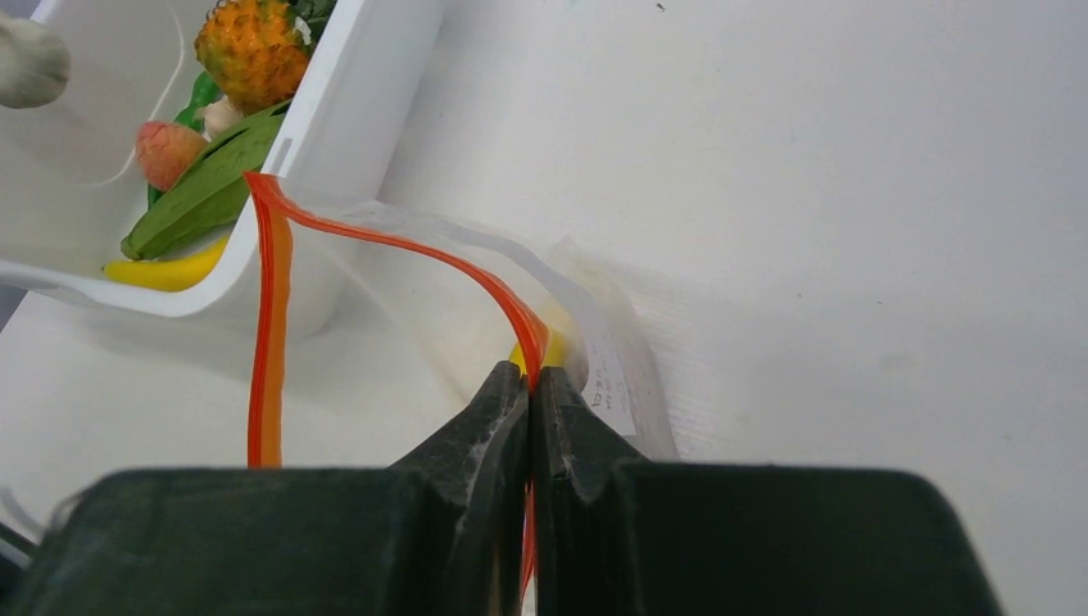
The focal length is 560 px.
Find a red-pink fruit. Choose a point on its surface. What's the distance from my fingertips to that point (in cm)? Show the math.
Where the fingertips would meet: pixel (530, 373), depth ≈ 14.9 cm
Red-pink fruit: pixel (171, 144), depth ≈ 50.7 cm
Ahead = object depth - fingertip depth = 50.7 - 14.9 = 35.8 cm
Right of the fingertips ≈ -33.8 cm
Down from the fingertips ≈ -16.7 cm
Straight-line distance = sqrt(ahead^2 + right^2 + down^2) = sqrt(35.8^2 + (-33.8)^2 + (-16.7)^2) = 52.0 cm
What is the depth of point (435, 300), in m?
0.453
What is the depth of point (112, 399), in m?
0.492
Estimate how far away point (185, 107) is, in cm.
57.4
